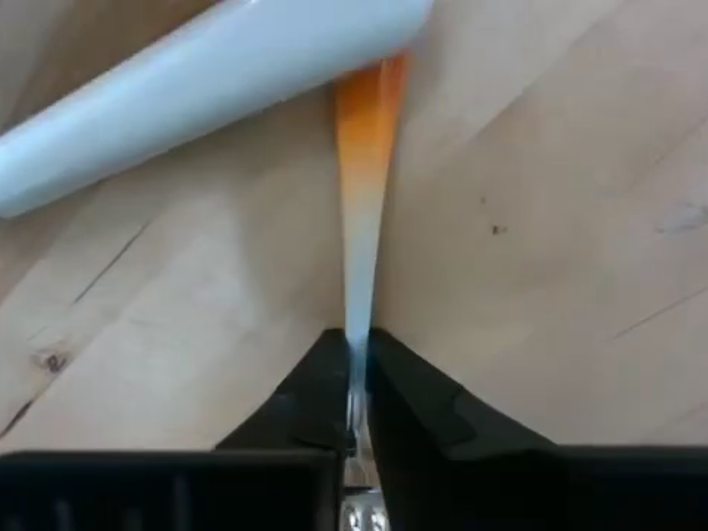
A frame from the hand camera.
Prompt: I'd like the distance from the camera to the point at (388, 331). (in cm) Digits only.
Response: 10.3

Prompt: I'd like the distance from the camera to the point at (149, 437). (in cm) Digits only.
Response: 11.2

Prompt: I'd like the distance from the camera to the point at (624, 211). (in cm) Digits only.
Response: 9.4

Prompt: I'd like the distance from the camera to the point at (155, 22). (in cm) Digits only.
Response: 7.5

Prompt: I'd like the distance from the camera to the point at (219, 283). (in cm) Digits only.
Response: 9.5

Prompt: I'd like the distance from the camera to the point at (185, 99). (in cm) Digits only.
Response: 7.2

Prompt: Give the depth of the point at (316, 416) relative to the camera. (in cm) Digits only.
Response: 6.5

